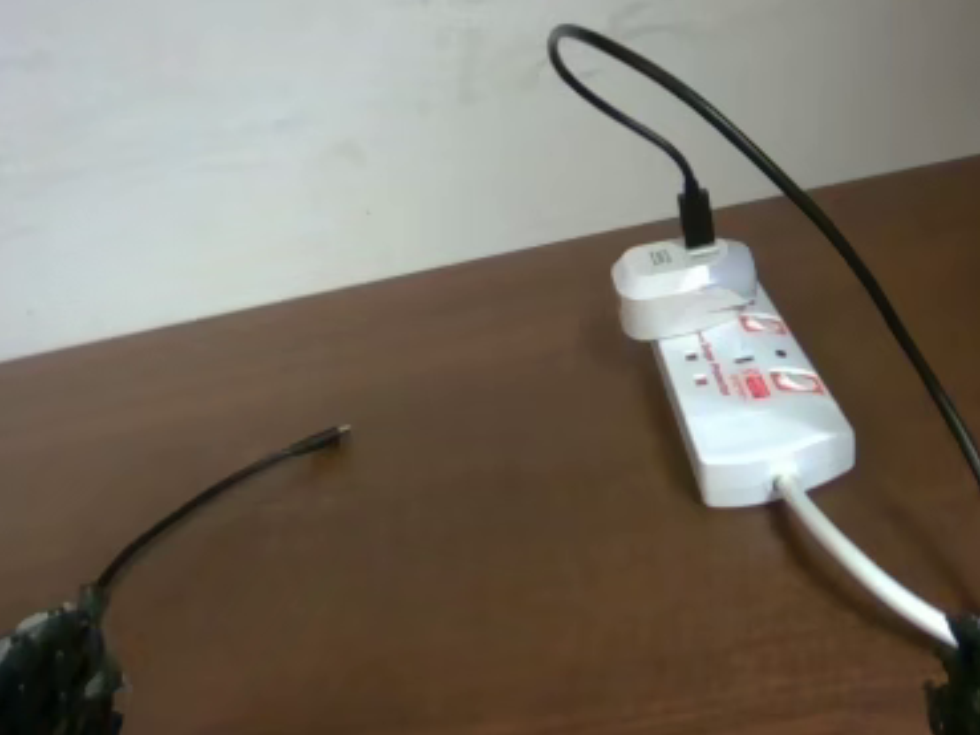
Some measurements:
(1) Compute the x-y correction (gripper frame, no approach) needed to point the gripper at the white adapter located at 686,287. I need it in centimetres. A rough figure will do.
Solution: right by 7 cm, down by 8 cm
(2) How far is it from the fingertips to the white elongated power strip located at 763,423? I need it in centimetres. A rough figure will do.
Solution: roughly 28 cm
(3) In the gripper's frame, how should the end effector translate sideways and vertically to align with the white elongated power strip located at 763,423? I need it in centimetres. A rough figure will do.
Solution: right by 9 cm, down by 11 cm
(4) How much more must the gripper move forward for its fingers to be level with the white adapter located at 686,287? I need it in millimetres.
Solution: roughly 319 mm
